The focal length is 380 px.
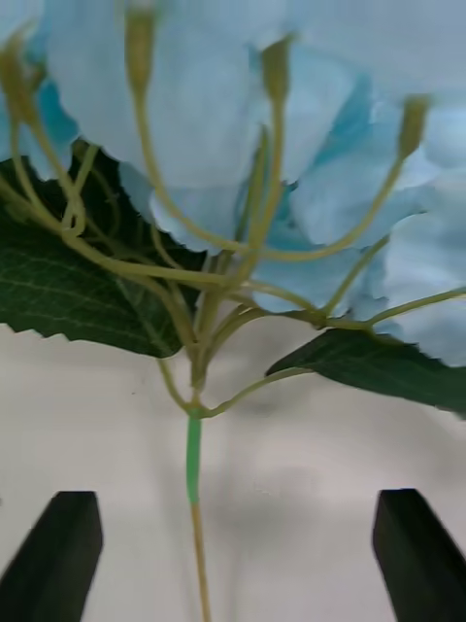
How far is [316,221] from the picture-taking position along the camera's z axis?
0.235ft

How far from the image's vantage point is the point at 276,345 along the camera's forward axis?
12.7 cm

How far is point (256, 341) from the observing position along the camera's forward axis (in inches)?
5.00

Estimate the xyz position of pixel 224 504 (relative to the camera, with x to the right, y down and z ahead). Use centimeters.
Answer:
(-0.1, 7.2, 14.1)

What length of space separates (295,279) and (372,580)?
5.13 inches

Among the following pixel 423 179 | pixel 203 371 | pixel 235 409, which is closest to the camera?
pixel 423 179

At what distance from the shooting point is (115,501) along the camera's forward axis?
0.478 ft

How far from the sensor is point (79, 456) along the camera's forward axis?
143 mm

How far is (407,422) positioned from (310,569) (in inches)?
2.72

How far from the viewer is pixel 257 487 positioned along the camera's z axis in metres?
0.139

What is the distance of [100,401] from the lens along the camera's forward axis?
0.451ft

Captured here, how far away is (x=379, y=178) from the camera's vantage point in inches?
2.51

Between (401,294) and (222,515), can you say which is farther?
(222,515)

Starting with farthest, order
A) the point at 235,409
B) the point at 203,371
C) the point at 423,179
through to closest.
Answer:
the point at 235,409, the point at 203,371, the point at 423,179

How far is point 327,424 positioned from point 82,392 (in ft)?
0.288

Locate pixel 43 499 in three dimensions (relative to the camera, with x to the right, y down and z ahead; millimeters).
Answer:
(-73, 74, 149)

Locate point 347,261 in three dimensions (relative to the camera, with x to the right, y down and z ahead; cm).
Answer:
(2.4, -1.0, 7.7)

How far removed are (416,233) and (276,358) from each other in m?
0.068

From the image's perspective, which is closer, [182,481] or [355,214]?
[355,214]

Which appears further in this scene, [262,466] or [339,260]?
[262,466]

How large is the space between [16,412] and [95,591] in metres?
0.083

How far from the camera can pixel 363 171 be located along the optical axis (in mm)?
64

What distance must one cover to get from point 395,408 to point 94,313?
100 mm
